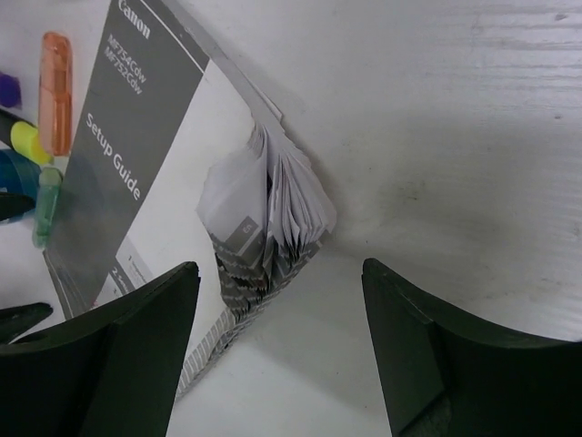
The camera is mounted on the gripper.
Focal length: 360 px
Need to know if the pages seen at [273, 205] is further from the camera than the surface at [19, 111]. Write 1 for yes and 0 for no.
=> 0
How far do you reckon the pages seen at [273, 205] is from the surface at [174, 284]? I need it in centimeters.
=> 4.4 centimeters.
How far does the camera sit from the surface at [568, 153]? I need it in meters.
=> 0.110 meters.
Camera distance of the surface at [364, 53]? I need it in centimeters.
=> 13.7 centimeters.
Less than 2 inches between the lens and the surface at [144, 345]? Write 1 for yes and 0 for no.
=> 0
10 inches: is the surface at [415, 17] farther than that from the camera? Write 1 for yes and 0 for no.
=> 0
